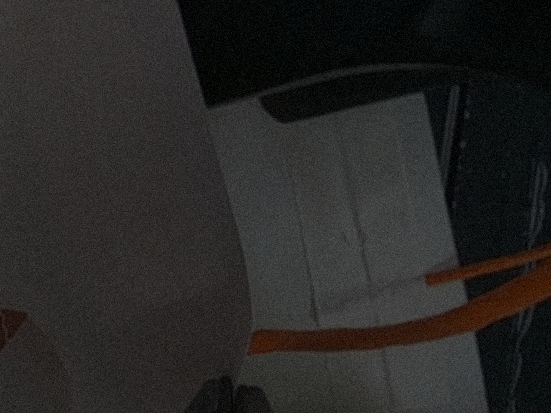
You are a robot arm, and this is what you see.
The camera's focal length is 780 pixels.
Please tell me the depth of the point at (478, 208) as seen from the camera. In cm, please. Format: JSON {"value_cm": 51}
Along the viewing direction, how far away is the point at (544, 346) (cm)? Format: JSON {"value_cm": 51}
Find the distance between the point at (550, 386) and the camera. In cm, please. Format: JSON {"value_cm": 51}
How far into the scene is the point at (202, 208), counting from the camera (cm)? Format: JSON {"value_cm": 14}
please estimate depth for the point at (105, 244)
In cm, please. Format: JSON {"value_cm": 15}
